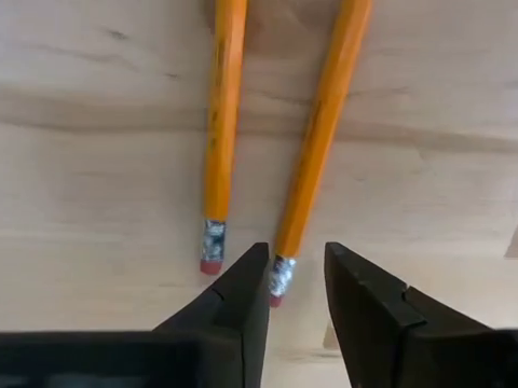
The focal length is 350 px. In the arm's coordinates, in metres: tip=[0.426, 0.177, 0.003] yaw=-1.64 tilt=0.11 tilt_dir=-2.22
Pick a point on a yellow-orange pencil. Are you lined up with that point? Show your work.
Yellow-orange pencil: at (230, 16)
Where the gripper would land: (300, 247)
Offset right in the picture ≈ -0.020 m
Offset up in the picture ≈ 0.067 m
Picture right, in the arm's axes = (cos(yaw), sin(yaw)) = (cos(-1.64), sin(-1.64)) = (-0.069, -0.998)
Picture up, in the arm's axes = (-sin(yaw), cos(yaw)) = (0.998, -0.069)
Move = offset right × picture right + offset up × picture up = -0.020 × (-0.069, -0.998) + 0.067 × (0.998, -0.069) = (0.068, 0.015) m
New position = tip + move = (0.426, 0.177) + (0.068, 0.015) = (0.494, 0.192) m
Distance to move = √(0.068² + 0.015²) = 0.070 m
Lined up (within 0.02 m)? 0.070 ≥ 0.02, so no
